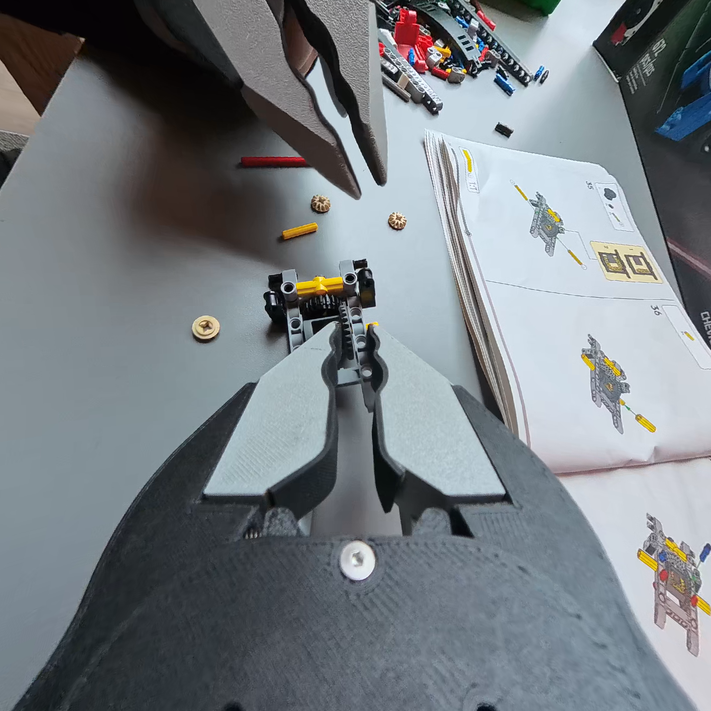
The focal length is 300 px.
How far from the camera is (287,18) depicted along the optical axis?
0.157 m

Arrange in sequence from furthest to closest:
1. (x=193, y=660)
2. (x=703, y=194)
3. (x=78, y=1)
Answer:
(x=703, y=194), (x=78, y=1), (x=193, y=660)

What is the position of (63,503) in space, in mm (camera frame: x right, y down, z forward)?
(-117, 59, 119)

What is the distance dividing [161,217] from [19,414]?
116 mm

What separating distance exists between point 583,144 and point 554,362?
26.5 centimetres

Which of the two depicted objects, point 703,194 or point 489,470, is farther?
point 703,194

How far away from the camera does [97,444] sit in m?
0.128

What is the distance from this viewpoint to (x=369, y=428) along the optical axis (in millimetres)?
158

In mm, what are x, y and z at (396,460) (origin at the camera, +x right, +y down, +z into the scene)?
(10, 25, 71)

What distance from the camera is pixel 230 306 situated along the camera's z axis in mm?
162

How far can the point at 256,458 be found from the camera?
0.072 metres

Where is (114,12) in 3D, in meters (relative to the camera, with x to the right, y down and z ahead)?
(-0.149, -0.212, 0.184)

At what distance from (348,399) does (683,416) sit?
222 millimetres

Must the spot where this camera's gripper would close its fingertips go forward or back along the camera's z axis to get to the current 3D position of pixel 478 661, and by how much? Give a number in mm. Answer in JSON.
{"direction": "back", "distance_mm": 113}

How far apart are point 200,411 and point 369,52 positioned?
0.173 meters

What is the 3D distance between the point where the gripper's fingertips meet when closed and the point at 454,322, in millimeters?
77

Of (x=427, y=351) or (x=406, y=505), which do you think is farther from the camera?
(x=427, y=351)

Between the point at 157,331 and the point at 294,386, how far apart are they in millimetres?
99

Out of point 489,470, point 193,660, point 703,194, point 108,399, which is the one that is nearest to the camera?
point 193,660

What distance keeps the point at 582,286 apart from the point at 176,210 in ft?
0.931

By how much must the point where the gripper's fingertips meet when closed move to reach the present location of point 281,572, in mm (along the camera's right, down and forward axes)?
(-11, 49, -105)

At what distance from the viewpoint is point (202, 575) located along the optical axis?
4.8 cm

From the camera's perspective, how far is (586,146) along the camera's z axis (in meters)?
0.300

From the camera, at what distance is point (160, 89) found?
0.198m

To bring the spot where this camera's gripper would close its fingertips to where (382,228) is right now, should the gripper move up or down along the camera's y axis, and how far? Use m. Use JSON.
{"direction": "up", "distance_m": 0.073}

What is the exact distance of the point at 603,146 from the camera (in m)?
0.308
